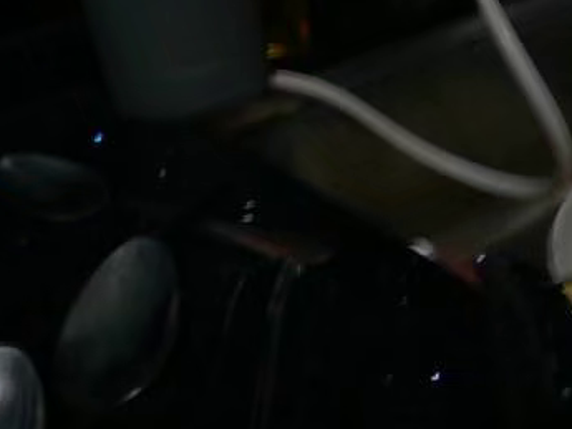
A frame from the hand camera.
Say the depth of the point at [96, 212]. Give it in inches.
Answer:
Somewhere near 13.1 inches.
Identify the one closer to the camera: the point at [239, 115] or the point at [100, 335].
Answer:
The point at [100, 335] is closest.
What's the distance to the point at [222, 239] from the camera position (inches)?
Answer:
Somewhere near 11.5 inches.
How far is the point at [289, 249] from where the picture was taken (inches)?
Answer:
10.9 inches from the camera.
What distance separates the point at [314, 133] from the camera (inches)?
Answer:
Roughly 18.7 inches.
